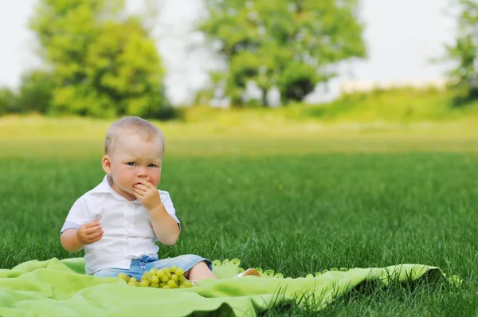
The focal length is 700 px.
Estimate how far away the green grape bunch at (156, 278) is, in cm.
341.2
